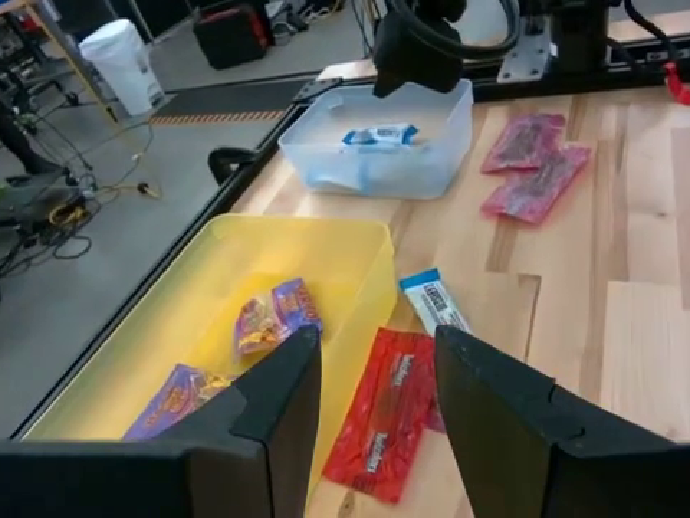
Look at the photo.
<question>So in this frame, is the flat red packet off to the right or the left of the gripper?</question>
<answer>right</answer>
<question>Ignoring horizontal offset, is the yellow bin at [347, 252] down or up from the flat red packet in the frame?</question>
<answer>up</answer>
